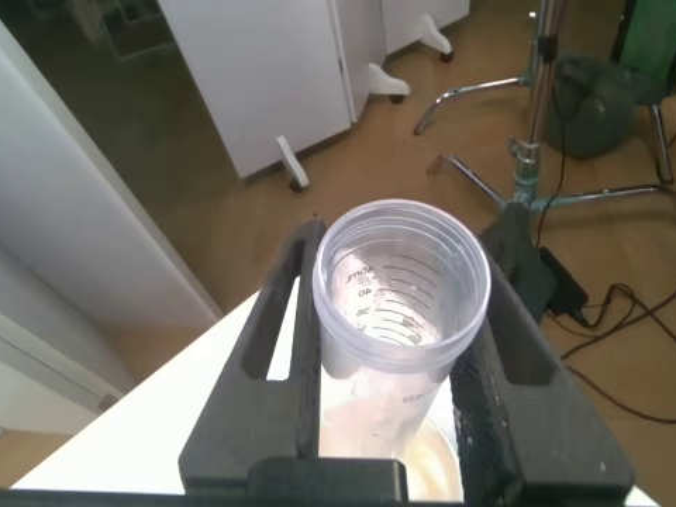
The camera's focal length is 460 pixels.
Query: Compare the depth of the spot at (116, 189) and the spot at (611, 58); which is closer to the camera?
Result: The spot at (116, 189).
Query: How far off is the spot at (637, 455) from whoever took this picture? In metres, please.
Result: 0.83m.
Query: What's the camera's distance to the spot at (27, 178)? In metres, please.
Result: 0.77m.
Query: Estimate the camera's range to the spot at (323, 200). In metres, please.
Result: 1.35m.
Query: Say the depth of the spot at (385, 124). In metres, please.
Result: 1.50m.
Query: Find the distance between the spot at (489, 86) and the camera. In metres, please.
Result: 1.36m.
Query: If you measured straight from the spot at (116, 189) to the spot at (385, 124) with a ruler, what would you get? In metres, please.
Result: 0.93m.
